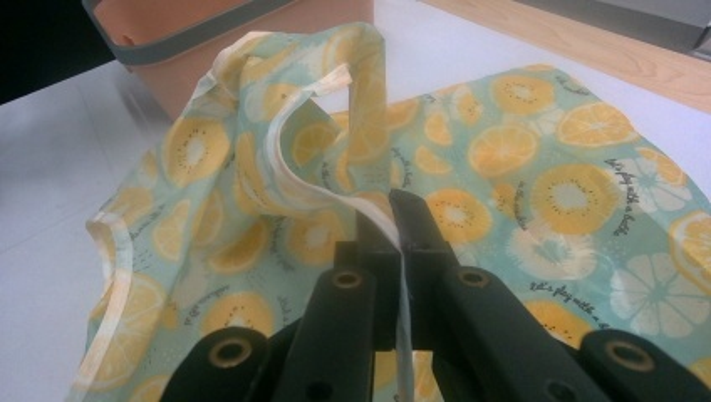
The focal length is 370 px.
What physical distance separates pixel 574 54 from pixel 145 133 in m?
0.43

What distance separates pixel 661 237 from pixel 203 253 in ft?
0.82

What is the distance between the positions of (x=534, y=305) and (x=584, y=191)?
3.18 inches

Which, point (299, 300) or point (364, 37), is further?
point (299, 300)

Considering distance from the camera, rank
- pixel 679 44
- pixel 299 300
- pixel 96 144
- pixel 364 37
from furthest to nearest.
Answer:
pixel 679 44
pixel 96 144
pixel 299 300
pixel 364 37

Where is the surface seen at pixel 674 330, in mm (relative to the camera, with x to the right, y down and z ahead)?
(148, 60, 167)

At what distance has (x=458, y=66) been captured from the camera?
1.152ft

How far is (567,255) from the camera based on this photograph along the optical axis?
0.659 ft

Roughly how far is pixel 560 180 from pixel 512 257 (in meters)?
0.06

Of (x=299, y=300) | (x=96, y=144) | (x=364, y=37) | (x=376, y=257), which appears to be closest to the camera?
(x=376, y=257)

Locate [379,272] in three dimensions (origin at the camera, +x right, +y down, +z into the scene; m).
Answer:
(0.005, 0.016, 0.080)

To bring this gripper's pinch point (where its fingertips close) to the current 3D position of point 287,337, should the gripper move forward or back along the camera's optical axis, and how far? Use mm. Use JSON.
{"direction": "back", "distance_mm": 47}

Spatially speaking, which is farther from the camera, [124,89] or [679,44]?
[679,44]

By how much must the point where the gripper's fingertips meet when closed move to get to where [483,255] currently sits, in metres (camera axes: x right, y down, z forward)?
(0.067, 0.026, 0.100)

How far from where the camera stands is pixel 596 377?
5.4cm

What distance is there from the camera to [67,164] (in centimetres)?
34.2

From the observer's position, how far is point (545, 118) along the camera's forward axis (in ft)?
0.87

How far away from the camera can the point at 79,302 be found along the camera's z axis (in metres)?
0.25

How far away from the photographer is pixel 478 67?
1.135 ft

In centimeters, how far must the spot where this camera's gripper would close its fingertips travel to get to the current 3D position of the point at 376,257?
3.3

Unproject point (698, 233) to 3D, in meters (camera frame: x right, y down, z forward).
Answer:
(0.171, 0.017, 0.181)

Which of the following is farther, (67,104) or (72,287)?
(67,104)

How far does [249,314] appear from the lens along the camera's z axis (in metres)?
0.21

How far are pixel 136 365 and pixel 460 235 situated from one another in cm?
19.2

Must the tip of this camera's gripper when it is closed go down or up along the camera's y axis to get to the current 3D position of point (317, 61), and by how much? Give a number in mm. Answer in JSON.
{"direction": "up", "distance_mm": 69}

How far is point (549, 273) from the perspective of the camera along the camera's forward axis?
197 mm

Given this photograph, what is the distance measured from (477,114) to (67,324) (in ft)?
1.08
